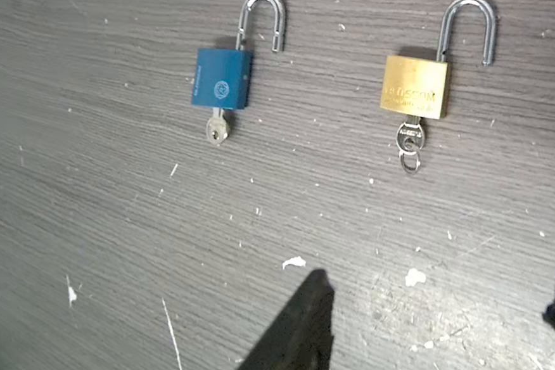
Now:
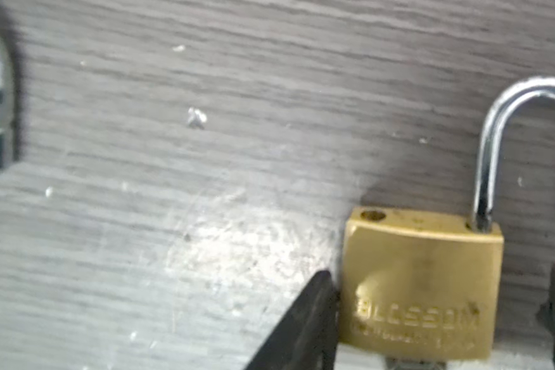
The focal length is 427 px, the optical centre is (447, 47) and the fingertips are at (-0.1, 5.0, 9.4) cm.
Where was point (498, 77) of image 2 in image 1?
out of view
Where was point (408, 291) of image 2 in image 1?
[405, 83]
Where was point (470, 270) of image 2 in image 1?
[432, 75]
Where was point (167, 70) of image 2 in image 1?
[333, 10]
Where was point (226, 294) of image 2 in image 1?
[348, 101]
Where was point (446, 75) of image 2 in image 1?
out of view
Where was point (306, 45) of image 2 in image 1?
out of view
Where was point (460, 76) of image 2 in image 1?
out of view
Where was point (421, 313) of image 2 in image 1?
[410, 94]
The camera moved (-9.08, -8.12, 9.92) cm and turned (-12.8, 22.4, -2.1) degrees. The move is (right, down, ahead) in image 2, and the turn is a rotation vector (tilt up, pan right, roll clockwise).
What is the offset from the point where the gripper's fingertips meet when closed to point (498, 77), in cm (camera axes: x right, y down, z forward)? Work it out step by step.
Same point in image 1: out of view, so can't triangulate
Estimated depth ≈ 9.9 cm
Right of the camera = (x - centre x) · depth / focal length = (498 - 447) · 9.9 / 427 = 1.2 cm
Down from the camera = (y - centre y) · depth / focal length = (77 - 47) · 9.9 / 427 = 0.7 cm
From the fingertips = (right, down, depth) - fingertips = (1.2, 0.7, 9.9) - (-0.1, 5.0, 9.4) = (1.3, -4.3, 0.5) cm
Would the fingertips close on that exact spot? no
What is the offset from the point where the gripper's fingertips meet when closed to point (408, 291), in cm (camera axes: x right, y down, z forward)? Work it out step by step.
Same point in image 1: (405, 83)
Lens distortion: small
Corrected for the turn = (405, 83) rotated by (12.8, -22.4, 2.1) degrees = (218, -21)
Disparity in y = -21 - 291 = -312 px
Pixels from centre = -21 - 47 = -68 px
Depth = (focal length · move down - pixels from centre · move ahead) / disparity = (427 · (-8.12) - (-68) · 9.92) / (-312) = (-3467.24 - (-674.56)) / (-312) = -2792.68 / (-312) = 9.0 cm
Right of the camera ≈ -0.8 cm
Down from the camera ≈ 4.8 cm
From the fingertips = (right, down, depth) - fingertips = (-0.8, 4.8, 9.0) - (-0.1, 5.0, 9.4) = (-0.7, -0.2, -0.4) cm
Would the fingertips close on that exact spot? yes
